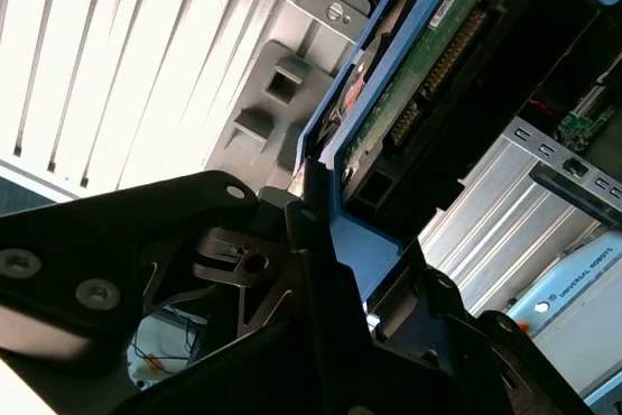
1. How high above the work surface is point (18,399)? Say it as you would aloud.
forty-four centimetres
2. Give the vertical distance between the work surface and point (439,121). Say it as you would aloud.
thirty-six centimetres
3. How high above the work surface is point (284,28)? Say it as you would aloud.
zero centimetres
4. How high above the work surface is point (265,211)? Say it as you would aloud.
thirty-eight centimetres
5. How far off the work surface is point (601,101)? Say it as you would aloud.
two centimetres
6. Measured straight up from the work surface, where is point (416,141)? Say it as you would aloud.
thirty-six centimetres
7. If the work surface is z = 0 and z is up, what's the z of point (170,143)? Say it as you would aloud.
zero centimetres
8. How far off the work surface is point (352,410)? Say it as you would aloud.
forty-three centimetres
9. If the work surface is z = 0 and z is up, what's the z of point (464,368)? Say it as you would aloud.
forty-one centimetres
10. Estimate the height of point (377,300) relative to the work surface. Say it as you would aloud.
thirty-seven centimetres
